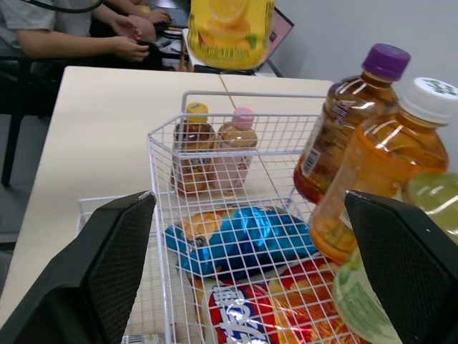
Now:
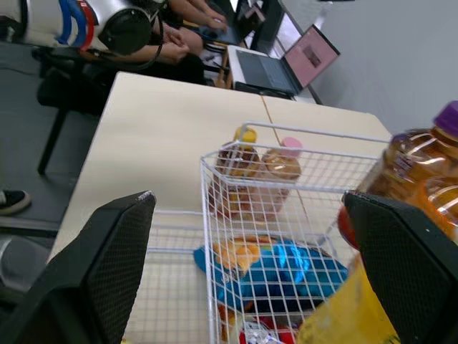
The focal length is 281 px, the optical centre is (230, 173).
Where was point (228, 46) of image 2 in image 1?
[183, 30]
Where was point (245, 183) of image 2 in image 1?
[198, 155]
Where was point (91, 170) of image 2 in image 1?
[47, 168]
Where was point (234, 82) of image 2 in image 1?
[193, 65]
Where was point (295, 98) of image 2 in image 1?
[256, 74]
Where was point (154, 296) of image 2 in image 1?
hidden
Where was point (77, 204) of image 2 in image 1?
[35, 203]
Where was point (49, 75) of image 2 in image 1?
out of view
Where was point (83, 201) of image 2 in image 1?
[41, 200]
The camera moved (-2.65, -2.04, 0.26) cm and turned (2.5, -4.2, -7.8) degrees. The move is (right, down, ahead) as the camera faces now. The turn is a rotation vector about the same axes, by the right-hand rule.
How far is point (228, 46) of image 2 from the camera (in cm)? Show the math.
In image 1: (183, 30)
Lens distortion: small
Corrected for the turn = (183, 30) rotated by (-2.5, 4.2, 7.8) degrees = (223, 43)
Parallax in x = 223 - 228 = -5 px, too small to triangulate
Estimated depth ≈ 131.9 cm
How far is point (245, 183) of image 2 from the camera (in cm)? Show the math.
In image 1: (198, 155)
Lens distortion: small
Corrected for the turn = (198, 155) rotated by (-2.5, 4.2, 7.8) degrees = (221, 165)
Parallax in x = 221 - 245 = -24 px
Pixels from centre = 221 - 230 = -9 px
Depth = (focal length * move right - pixels from centre * move ahead) / parallax = (281 * (-2.65) - (-9) * 0.26) / (-24) = (-744.65 - (-2.34)) / (-24) = -742.31 / (-24) = 30.9 cm
